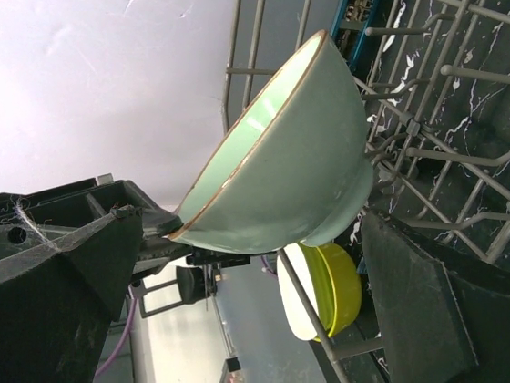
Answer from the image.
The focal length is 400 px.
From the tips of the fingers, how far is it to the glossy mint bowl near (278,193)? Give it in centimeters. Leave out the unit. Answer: 1.4
